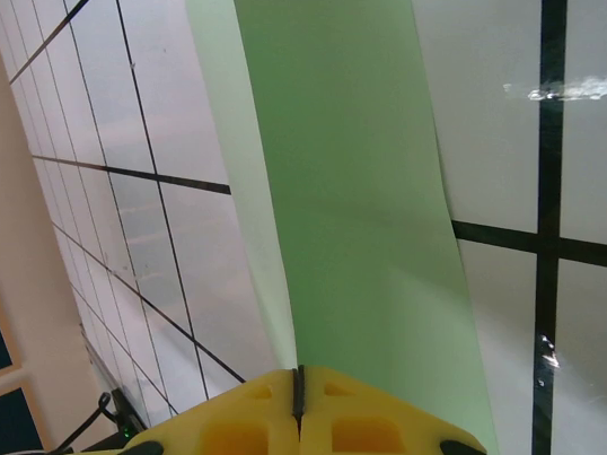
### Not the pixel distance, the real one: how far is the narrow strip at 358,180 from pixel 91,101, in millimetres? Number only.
250

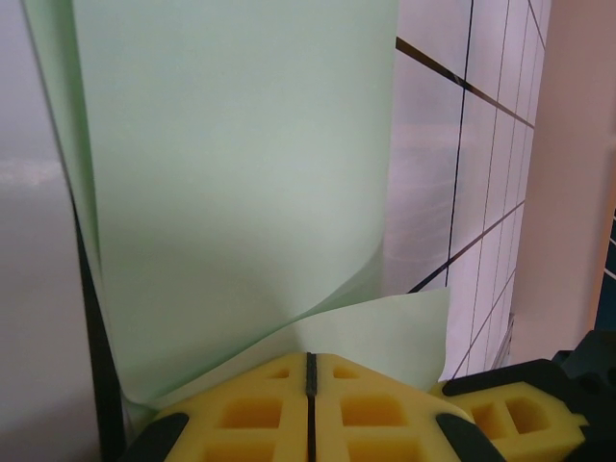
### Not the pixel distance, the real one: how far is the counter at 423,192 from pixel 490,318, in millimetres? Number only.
300

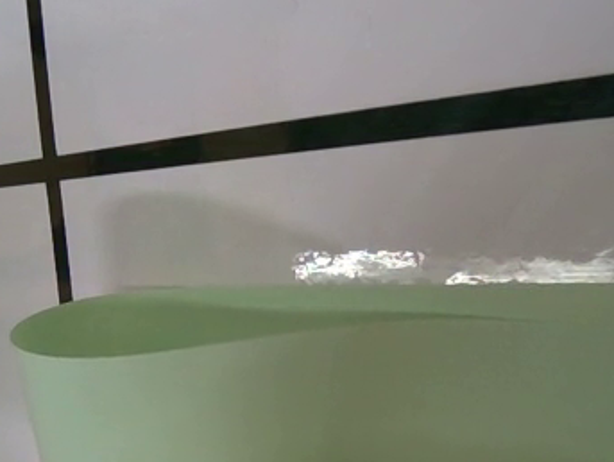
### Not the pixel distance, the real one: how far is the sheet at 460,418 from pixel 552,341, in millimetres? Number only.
14

